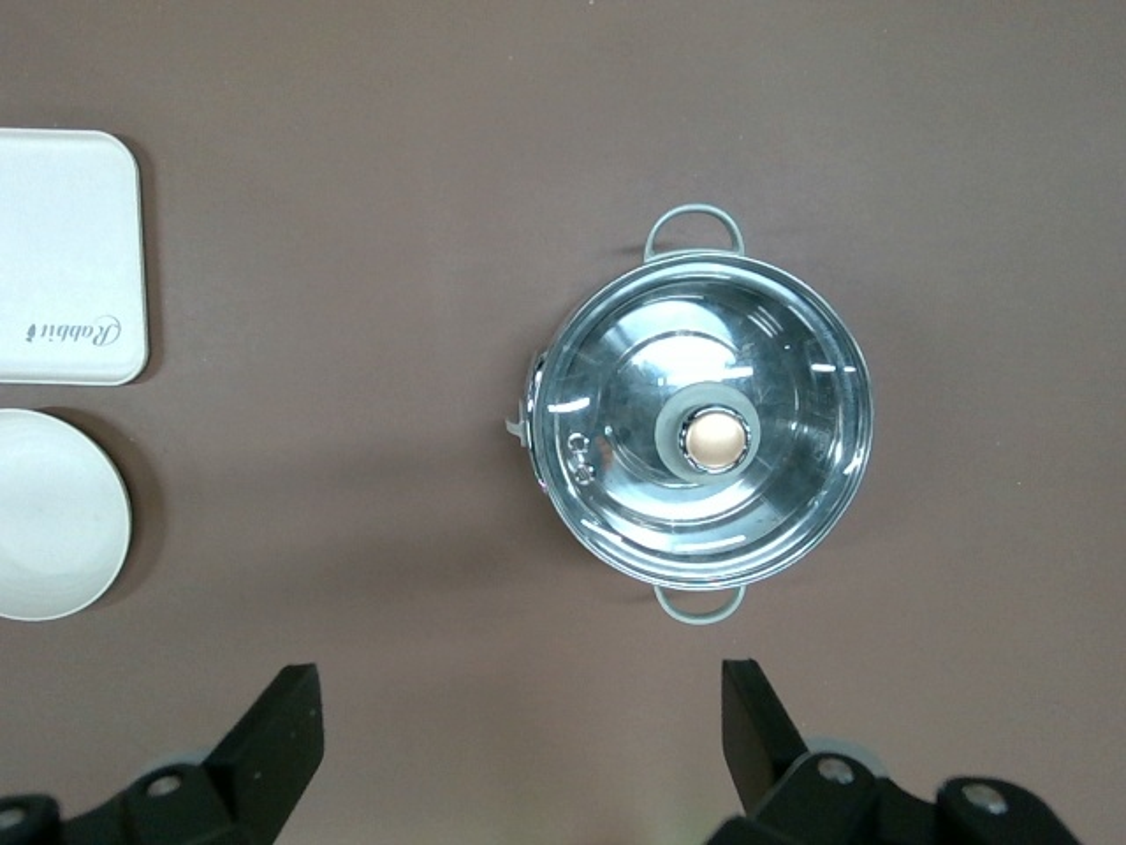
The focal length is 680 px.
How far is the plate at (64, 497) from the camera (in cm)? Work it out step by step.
Actual span ≈ 18.2 cm
Opposite edges: (65, 423), (65, 615)
Span in pixels = 615 − 423 = 192 px
Distance from the camera = focal length × actual span / span in pixels = 680 × 18.2 / 192 = 64.5 cm
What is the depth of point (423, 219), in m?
0.593
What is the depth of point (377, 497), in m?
0.630
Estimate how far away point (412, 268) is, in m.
0.599
